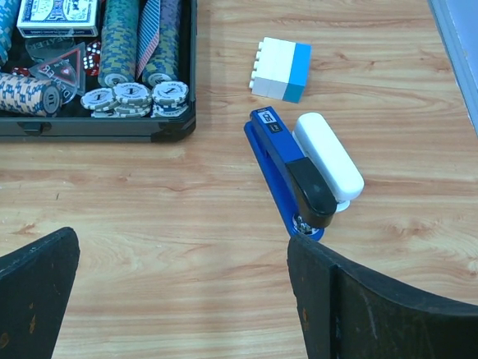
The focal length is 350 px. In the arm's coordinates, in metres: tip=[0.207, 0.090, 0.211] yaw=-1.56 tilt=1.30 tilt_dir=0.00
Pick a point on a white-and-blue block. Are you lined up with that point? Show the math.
White-and-blue block: pixel (280, 69)
Going straight down, the gripper lands at: (187, 301)
Error right in the image: about 0.107 m
Error up in the image: about 0.254 m
Image right, in the arm's axes = (cos(yaw), sin(yaw)) = (cos(-1.56), sin(-1.56)) = (0.011, -1.000)
Image up, in the arm's axes = (-sin(yaw), cos(yaw)) = (1.000, 0.011)
Move = error right * image right + error up * image up = 0.107 * (0.011, -1.000) + 0.254 * (1.000, 0.011) = (0.255, -0.104) m
Goal = tip + move = (0.207, 0.090) + (0.255, -0.104) = (0.462, -0.014) m
Length of the move = sqrt(0.255^2 + (-0.104)^2) = 0.275 m
Lined up (within 0.02 m)? 0.275 >= 0.02, so no
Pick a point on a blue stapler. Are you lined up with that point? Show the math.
Blue stapler: pixel (286, 168)
Going straight down, the gripper lands at: (187, 301)
Error right in the image: about 0.094 m
Error up in the image: about 0.116 m
Image right, in the arm's axes = (cos(yaw), sin(yaw)) = (cos(-1.56), sin(-1.56)) = (0.011, -1.000)
Image up, in the arm's axes = (-sin(yaw), cos(yaw)) = (1.000, 0.011)
Move = error right * image right + error up * image up = 0.094 * (0.011, -1.000) + 0.116 * (1.000, 0.011) = (0.117, -0.093) m
Goal = tip + move = (0.207, 0.090) + (0.117, -0.093) = (0.324, -0.003) m
Length of the move = sqrt(0.117^2 + (-0.093)^2) = 0.149 m
Lined up (within 0.02 m)? 0.149 >= 0.02, so no
